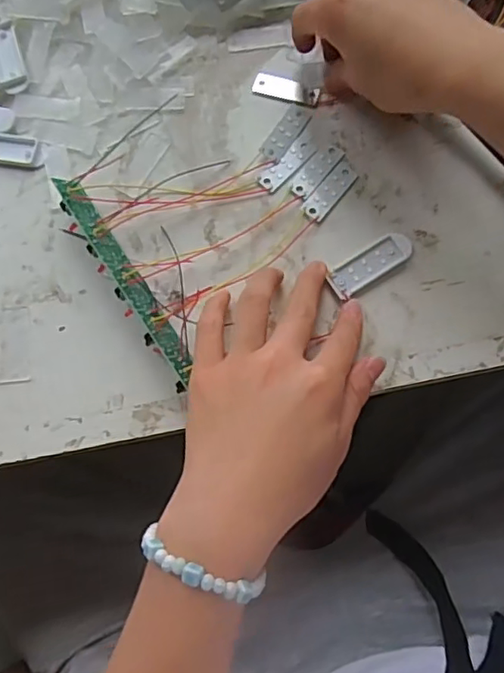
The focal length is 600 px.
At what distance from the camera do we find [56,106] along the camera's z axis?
1.368ft

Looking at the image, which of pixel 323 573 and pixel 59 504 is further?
pixel 59 504

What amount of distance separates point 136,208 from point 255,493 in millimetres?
204

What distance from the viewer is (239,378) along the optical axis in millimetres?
309

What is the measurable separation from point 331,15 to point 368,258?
5.54 inches

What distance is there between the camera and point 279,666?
45.5 cm

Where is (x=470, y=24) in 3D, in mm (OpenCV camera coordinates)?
(114, -163, 305)

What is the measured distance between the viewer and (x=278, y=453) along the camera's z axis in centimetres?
28.7

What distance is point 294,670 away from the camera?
0.449 meters

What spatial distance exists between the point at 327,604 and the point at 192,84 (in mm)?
417

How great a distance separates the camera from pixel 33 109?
16.39 inches

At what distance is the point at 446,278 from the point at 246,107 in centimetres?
18.1

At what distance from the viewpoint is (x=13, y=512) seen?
22.38 inches

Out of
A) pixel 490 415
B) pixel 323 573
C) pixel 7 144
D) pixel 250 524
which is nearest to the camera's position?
pixel 250 524

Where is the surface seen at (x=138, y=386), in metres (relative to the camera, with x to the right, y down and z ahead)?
(-0.070, 0.031, 0.368)

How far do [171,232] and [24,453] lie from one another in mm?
165

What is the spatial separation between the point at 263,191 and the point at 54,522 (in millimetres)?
374

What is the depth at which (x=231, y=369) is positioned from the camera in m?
0.315

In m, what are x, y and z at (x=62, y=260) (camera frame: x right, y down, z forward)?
(-0.124, -0.050, 0.392)

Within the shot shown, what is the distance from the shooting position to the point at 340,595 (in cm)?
49.3

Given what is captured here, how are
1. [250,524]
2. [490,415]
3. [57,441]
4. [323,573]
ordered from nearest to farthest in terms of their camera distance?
[250,524]
[57,441]
[323,573]
[490,415]

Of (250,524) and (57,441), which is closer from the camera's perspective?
(250,524)

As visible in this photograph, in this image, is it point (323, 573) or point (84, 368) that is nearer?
point (84, 368)
